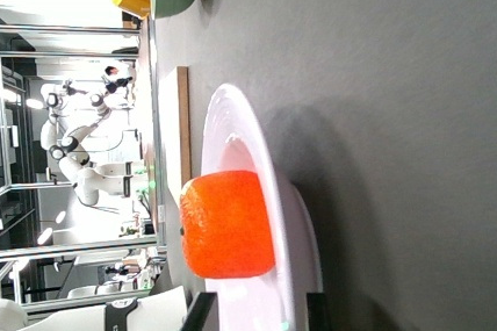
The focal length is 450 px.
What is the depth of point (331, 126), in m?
0.202
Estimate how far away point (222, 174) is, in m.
0.235
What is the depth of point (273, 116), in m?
0.282
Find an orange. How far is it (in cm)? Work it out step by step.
Pixel: (225, 231)
Edges: (217, 172), (232, 277)
Size in the image = √((232 - 217)² + (277 - 172)²) = 106 px
True size ≈ 5.4 cm
Depth = focal length × true size / size in the image = 450 × 5.4 / 106 = 22.9 cm
